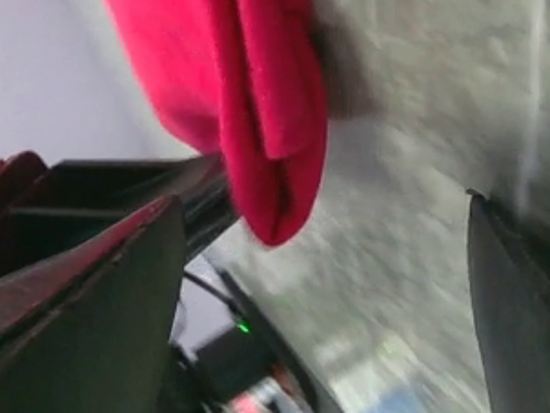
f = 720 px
**Question:** Tell me how far into the scene pixel (359, 111) sits, measured from the camera.
**Answer:** Pixel (359, 111) lies at roughly 0.180 metres from the camera.

**Question:** Give me the depth of pixel (59, 150).
**Answer:** From the lens, pixel (59, 150) is about 0.849 metres away.

**Question:** Pixel (77, 404) is how far from the camera?
**Answer:** Pixel (77, 404) has a depth from the camera of 0.099 metres.

